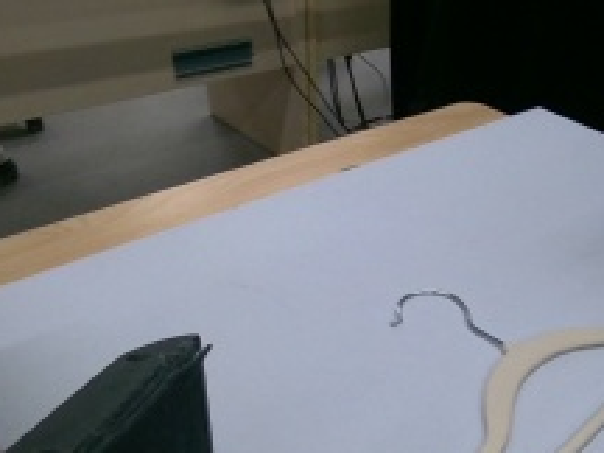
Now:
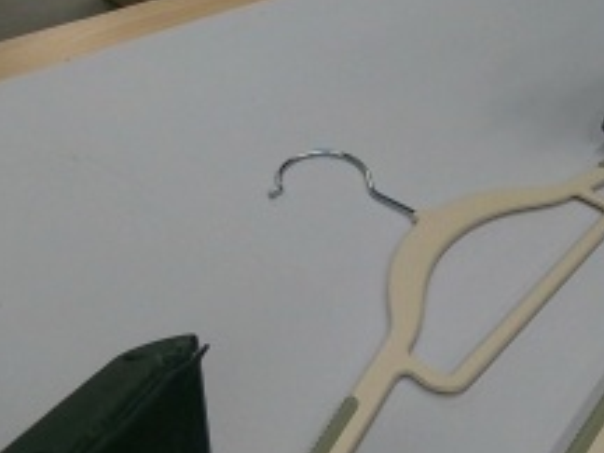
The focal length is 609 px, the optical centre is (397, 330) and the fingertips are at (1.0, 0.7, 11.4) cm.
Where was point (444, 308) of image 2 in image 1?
[527, 422]
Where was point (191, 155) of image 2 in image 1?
[331, 288]
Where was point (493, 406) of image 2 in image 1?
out of view
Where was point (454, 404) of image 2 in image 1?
out of view
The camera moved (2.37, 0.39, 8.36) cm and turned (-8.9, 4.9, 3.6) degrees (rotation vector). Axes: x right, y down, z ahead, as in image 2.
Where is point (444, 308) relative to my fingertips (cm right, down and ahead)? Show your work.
Same point in image 1: (527, 422)
Lens distortion: small
Corrected for the turn = (527, 422) rotated by (8.9, -4.9, -3.6) degrees = (475, 320)
Disparity in x = 475 - 444 = 31 px
Pixels from centre = 475 - 397 = 78 px
Depth = (focal length * move right - pixels from centre * move ahead) / disparity = (609 * 2.37 - 78 * 8.36) / 31 = (1443.33 - 652.08) / 31 = 791.25 / 31 = 25.5 cm
Right of the camera = (x - centre x) * depth / focal length = (444 - 397) * 25.5 / 609 = 2.0 cm
Down from the camera = (y - centre y) * depth / focal length = (308 - 330) * 25.5 / 609 = -0.9 cm
From the fingertips = (right, down, depth) - fingertips = (2.0, -0.9, 25.5) - (1.0, 0.7, 11.4) = (1.0, -1.6, 14.1) cm
Between the fingers? no
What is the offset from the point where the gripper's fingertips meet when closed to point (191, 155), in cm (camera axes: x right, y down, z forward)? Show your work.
Same point in image 1: (331, 288)
Lens distortion: small
Corrected for the turn = (331, 288) rotated by (8.9, -4.9, -3.6) degrees = (270, 196)
Disparity in x = 270 - 191 = 79 px
Pixels from centre = 270 - 397 = -127 px
Depth = (focal length * move right - pixels from centre * move ahead) / disparity = (609 * 2.37 - (-127) * 8.36) / 79 = (1443.33 - (-1061.72)) / 79 = 2505.05 / 79 = 31.7 cm
Right of the camera = (x - centre x) * depth / focal length = (191 - 397) * 31.7 / 609 = -10.7 cm
Down from the camera = (y - centre y) * depth / focal length = (155 - 330) * 31.7 / 609 = -9.1 cm
From the fingertips = (right, down, depth) - fingertips = (-10.7, -9.1, 31.7) - (1.0, 0.7, 11.4) = (-11.7, -9.8, 20.3) cm
Between the fingers? no
